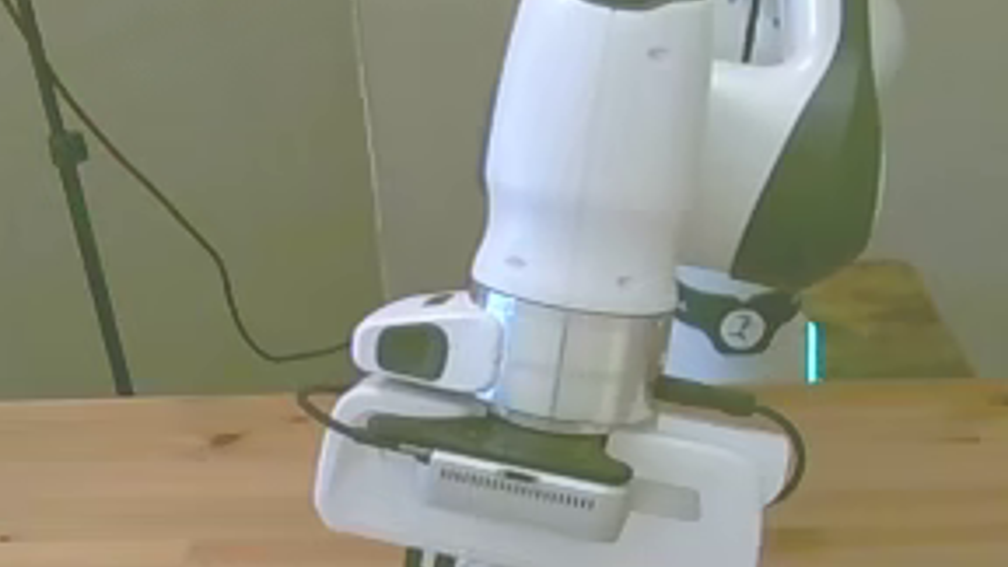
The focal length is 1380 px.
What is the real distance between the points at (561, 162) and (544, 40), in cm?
4.6
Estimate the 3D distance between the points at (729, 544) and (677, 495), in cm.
3.0
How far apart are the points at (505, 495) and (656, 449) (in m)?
0.070
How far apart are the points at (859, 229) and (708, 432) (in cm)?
11.9
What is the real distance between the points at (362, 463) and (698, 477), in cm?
14.8
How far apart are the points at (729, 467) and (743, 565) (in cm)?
4.4
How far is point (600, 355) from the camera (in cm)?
55.0
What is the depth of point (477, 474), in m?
0.599
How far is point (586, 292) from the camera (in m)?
0.541
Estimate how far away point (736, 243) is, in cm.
61.5
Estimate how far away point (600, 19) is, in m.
0.512
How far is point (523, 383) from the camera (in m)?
0.555
